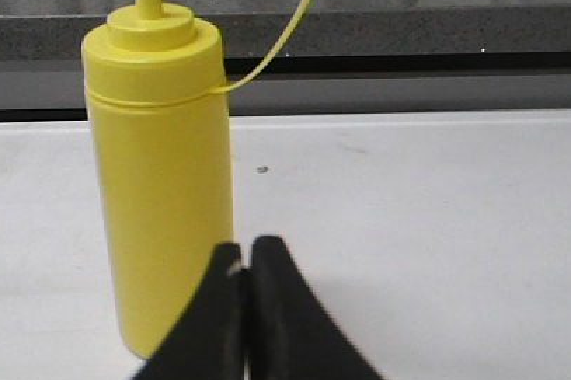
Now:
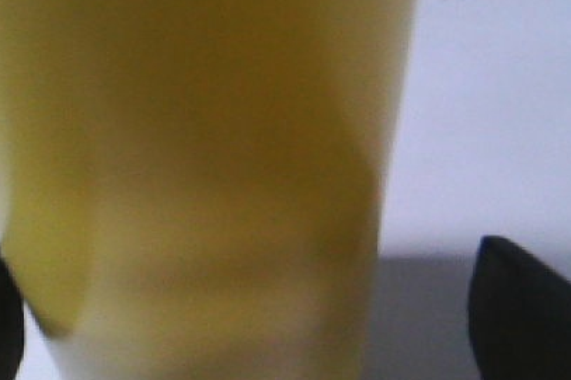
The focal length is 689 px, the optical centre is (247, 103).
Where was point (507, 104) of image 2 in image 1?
[314, 211]
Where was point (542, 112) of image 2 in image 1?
[329, 215]
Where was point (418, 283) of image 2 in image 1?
hidden
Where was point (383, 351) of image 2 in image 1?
hidden
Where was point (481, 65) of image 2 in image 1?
[306, 196]
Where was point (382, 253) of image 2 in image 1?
hidden
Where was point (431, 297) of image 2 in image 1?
hidden
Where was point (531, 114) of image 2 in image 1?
[324, 215]
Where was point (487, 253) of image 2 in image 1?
on the gripper
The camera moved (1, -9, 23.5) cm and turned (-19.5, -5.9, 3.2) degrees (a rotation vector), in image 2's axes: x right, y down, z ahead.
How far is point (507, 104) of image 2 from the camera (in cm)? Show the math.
In image 1: (314, 211)
Lens distortion: small
With the camera's turn undone = (314, 211) rotated by (19.5, 5.9, -3.2) degrees = (387, -32)
Parallax in y = -32 - 104 = -136 px
Pixels from centre = -32 - 103 = -135 px
Depth = (focal length * move down - pixels from centre * move ahead) / parallax = (689 * (-9) - (-135) * 23.5) / (-136) = (-6201 - (-3172.5)) / (-136) = -3028.5 / (-136) = 22.3 cm
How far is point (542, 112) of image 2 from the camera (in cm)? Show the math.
In image 1: (329, 215)
Lens distortion: small
With the camera's turn undone = (329, 215) rotated by (19.5, 5.9, -3.2) degrees = (403, -29)
Parallax in y = -29 - 112 = -141 px
Pixels from centre = -29 - 103 = -132 px
Depth = (focal length * move down - pixels from centre * move ahead) / parallax = (689 * (-9) - (-132) * 23.5) / (-141) = (-6201 - (-3102)) / (-141) = -3099 / (-141) = 22.0 cm
